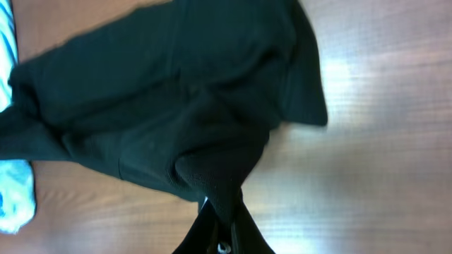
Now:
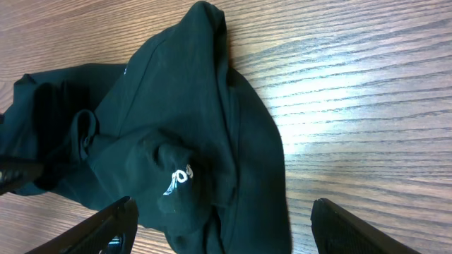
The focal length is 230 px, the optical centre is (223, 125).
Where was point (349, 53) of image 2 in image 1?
out of view
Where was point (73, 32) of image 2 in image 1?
out of view
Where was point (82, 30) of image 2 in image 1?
out of view
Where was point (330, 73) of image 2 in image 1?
out of view
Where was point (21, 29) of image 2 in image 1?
out of view
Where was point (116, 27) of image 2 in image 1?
out of view
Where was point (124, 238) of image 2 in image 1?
on the gripper
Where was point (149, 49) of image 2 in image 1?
out of view
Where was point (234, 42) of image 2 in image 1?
out of view
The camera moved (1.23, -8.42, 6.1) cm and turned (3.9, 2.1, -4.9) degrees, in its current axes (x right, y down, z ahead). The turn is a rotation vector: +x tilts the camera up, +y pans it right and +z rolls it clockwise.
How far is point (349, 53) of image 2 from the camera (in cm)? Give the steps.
Same point in image 1: out of view, so can't triangulate
Estimated depth ≈ 19.2 cm
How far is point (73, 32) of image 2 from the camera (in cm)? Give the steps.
Same point in image 1: out of view, so can't triangulate
Estimated depth ≈ 32.1 cm
